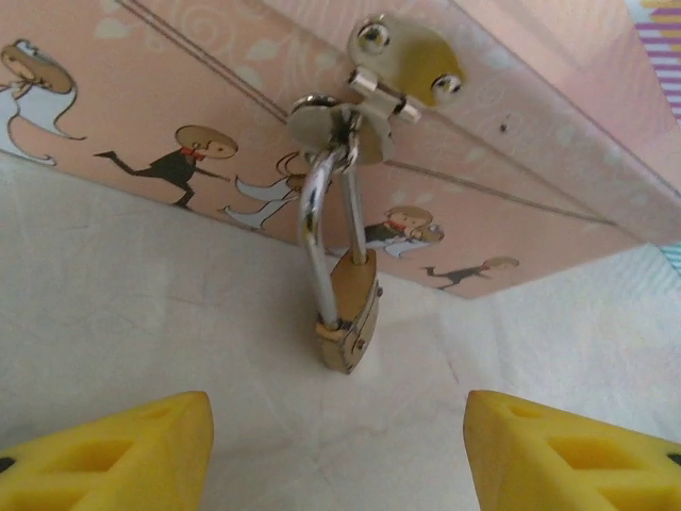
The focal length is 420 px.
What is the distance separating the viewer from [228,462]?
0.102m

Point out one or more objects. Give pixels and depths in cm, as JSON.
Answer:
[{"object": "pink box", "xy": [160, 96], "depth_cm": 7.8}]

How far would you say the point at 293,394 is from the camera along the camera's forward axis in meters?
0.119

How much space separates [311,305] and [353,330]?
0.026 m

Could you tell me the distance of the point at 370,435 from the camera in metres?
0.129

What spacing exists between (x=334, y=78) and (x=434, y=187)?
0.042 m

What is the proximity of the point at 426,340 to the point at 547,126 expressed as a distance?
95 millimetres

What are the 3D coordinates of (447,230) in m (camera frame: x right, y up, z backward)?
(0.033, 0.008, -0.123)

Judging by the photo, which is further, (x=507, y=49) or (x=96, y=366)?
(x=96, y=366)

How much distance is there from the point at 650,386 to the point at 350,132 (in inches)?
11.30

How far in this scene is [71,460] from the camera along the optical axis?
6.8cm

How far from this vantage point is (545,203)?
0.109 m

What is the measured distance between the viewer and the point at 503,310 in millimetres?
195

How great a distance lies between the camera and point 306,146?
0.278ft

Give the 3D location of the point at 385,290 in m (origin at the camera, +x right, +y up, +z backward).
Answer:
(0.019, -0.012, -0.154)

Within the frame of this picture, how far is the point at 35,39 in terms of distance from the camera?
68 mm

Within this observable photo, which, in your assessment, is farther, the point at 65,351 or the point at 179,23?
the point at 65,351

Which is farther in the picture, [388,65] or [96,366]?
[96,366]
